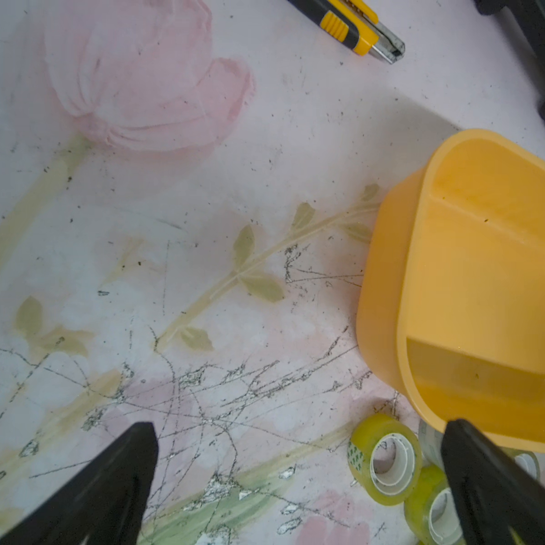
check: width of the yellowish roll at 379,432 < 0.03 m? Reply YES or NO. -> NO
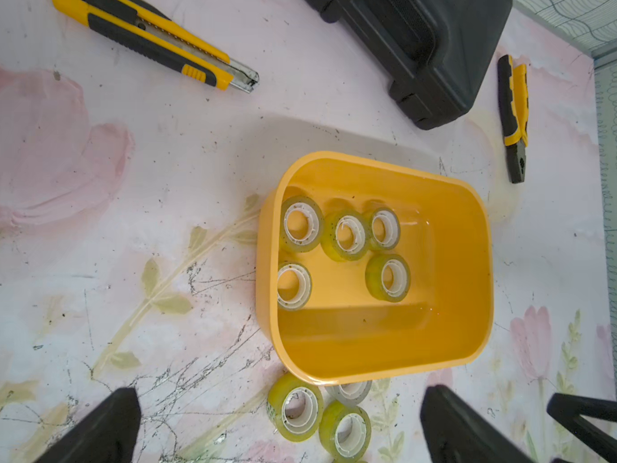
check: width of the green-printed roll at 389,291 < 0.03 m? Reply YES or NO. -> NO
